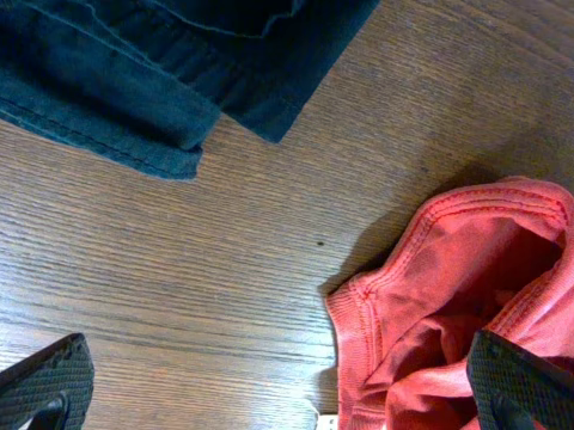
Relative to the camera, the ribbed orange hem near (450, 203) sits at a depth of 16.1 centimeters.
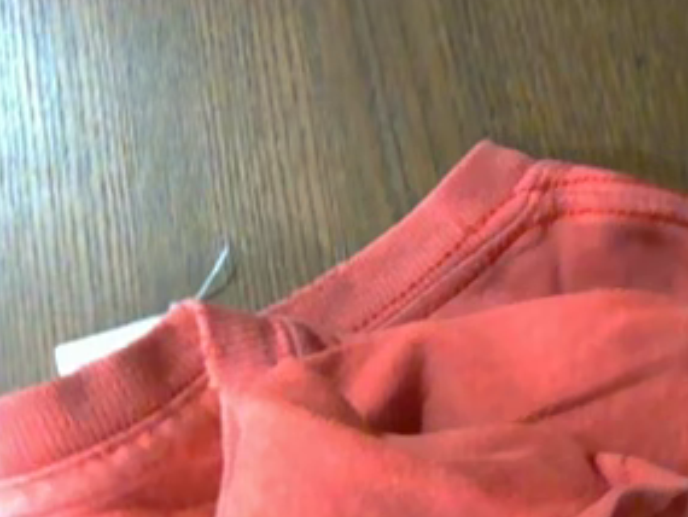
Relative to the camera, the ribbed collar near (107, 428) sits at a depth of 15.3 centimeters.
